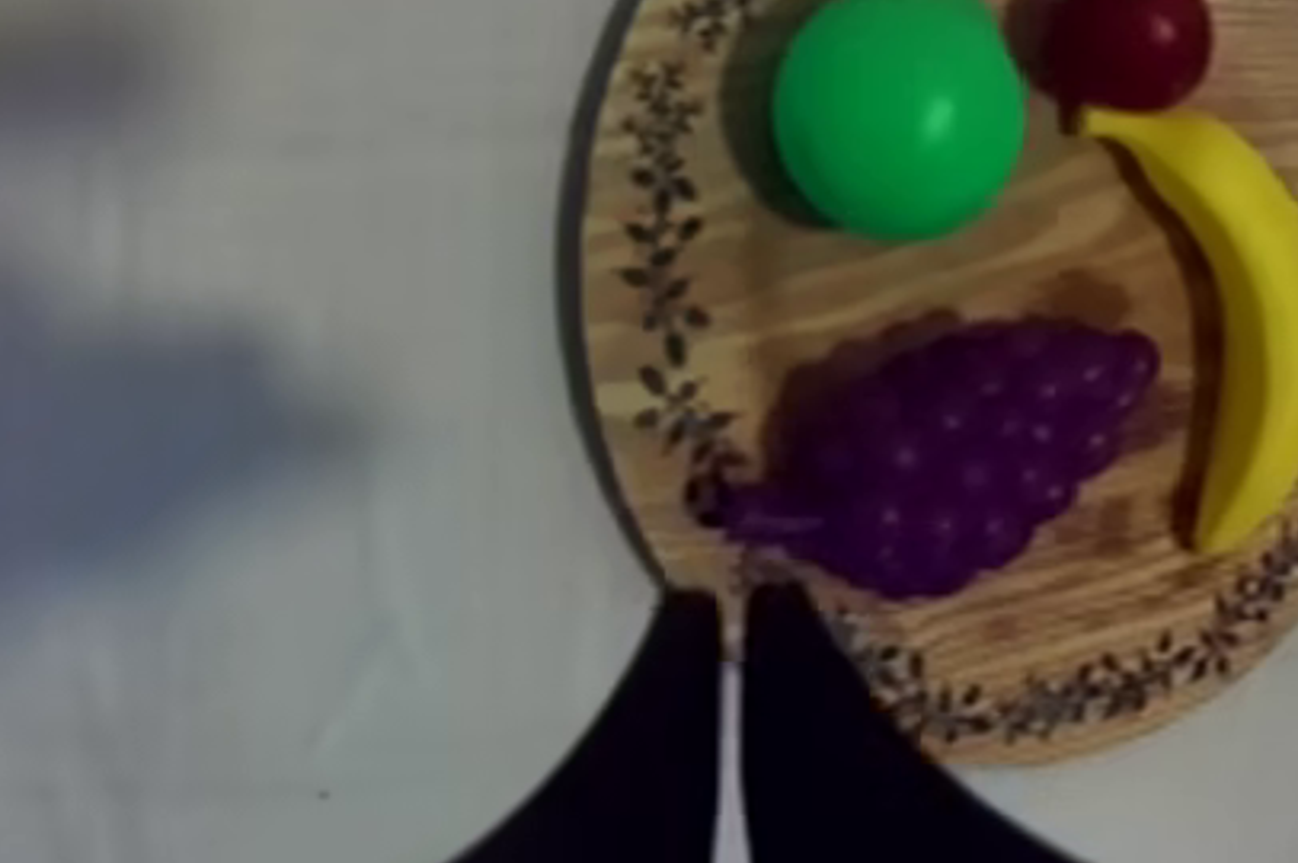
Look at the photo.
As seen in the photo, which lies farther from the camera: the grey-white cloth or the wooden board?
A. the grey-white cloth
B. the wooden board
Answer: B
Would you mind estimating how wide the grapes is?
A. 54.4 cm
B. 13.6 cm
C. 27.2 cm
D. 6.8 cm
Answer: D
Distance, the grapes at (x=954, y=449) to the grey-white cloth at (x=282, y=177)?
A. 19.6 cm
B. 9.3 cm
C. 41.3 cm
D. 4.4 cm
Answer: A
Find the distance between the pear and the camera.
A. 31.3 cm
B. 19.4 cm
Answer: A
